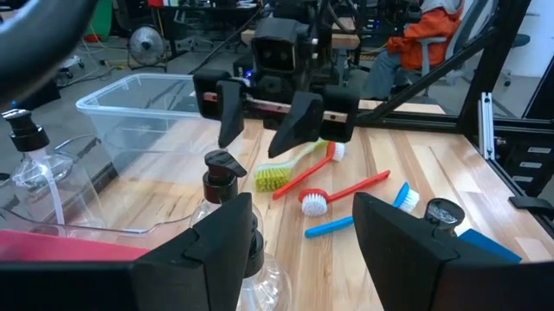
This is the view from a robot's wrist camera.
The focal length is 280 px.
gripper to the yellow-green brush at (272, 175): go left or go right? left
vertical gripper-frame offset to the blue sponge at (478, 237), in centimeters? Number only. Positive means up. -16.8
Tell me whether the jaws would still fall short of the bottle at (53, 187) once pushed 10 cm along their axis. yes
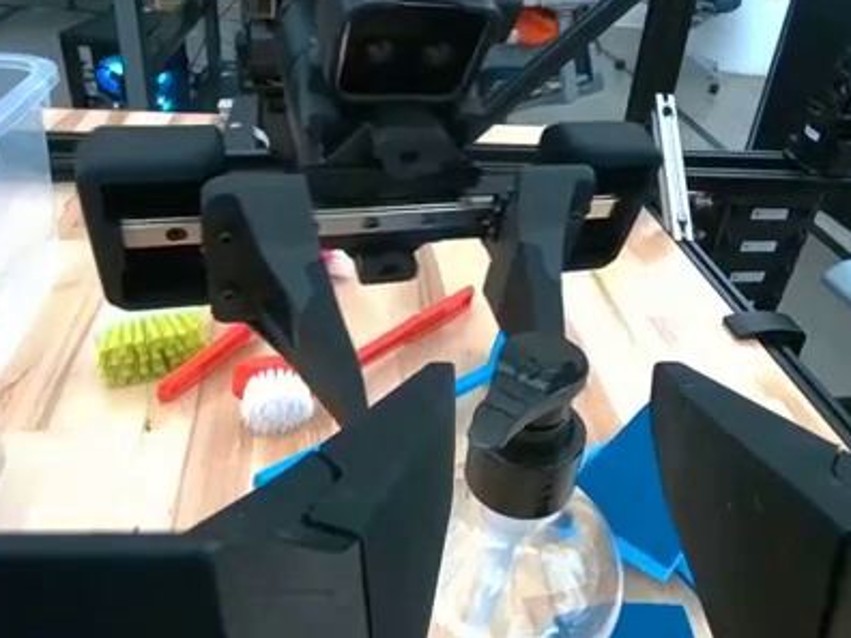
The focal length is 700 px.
gripper to the yellow-green brush at (149, 342): go left or go right? left
vertical gripper-frame offset to the blue sponge at (622, 477), in centimeters? Number only. Count up as positive. -17.0
Tell me whether the jaws would still fall short of the bottle at (529, 581) once pushed 2.8 cm along their axis. yes
